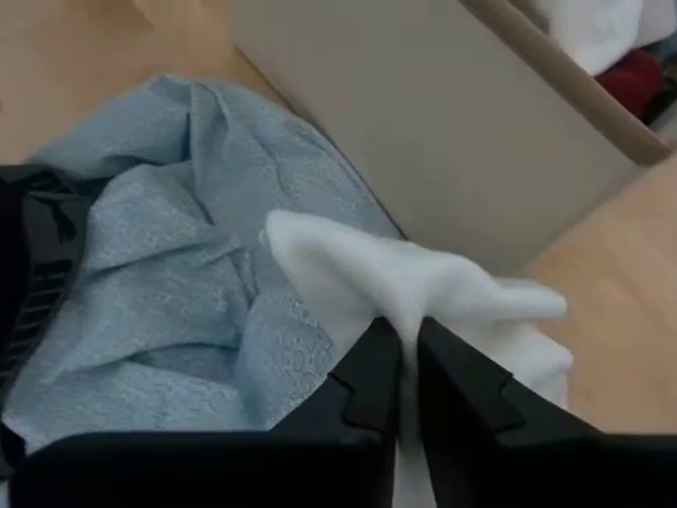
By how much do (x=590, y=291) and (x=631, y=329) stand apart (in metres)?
0.037

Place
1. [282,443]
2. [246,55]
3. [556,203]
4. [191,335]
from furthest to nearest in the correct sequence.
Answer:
1. [246,55]
2. [191,335]
3. [556,203]
4. [282,443]

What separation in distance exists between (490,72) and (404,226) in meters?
0.162

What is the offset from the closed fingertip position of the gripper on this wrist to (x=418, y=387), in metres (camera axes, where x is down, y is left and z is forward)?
(0.009, -0.001, -0.013)

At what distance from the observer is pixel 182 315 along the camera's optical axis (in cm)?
24.0

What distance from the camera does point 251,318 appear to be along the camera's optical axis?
0.264 metres

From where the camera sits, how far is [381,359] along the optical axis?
3.18 inches

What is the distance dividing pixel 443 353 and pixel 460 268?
0.149 ft

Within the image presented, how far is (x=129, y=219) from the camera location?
24.3 cm

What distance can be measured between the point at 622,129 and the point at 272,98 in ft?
0.903

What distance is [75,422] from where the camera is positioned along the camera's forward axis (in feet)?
0.653

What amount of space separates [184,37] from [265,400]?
29.7 cm

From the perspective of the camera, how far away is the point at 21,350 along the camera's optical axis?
0.208 meters

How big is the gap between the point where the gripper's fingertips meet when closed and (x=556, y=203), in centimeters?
10.3

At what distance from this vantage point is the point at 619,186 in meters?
0.145

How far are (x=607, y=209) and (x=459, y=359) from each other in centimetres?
31.6

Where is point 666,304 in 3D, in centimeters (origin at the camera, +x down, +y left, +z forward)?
(3.6, -23.3, 31.3)

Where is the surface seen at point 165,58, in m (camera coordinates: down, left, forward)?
(-0.154, 0.136, 0.368)

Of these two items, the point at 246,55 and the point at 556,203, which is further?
the point at 246,55

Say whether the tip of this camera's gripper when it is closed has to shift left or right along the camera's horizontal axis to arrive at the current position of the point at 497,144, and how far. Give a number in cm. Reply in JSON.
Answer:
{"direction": "right", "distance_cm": 4.8}

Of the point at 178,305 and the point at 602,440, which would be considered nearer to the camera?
the point at 602,440

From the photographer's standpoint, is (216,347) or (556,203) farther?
(216,347)

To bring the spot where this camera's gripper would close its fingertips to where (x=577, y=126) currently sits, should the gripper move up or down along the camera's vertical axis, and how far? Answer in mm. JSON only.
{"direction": "up", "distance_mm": 60}

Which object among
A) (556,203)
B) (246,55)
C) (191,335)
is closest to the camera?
(556,203)

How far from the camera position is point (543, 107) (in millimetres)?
150

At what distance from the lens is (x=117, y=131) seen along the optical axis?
0.281 meters

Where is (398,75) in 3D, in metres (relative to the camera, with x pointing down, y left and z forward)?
(-0.082, -0.028, 0.211)
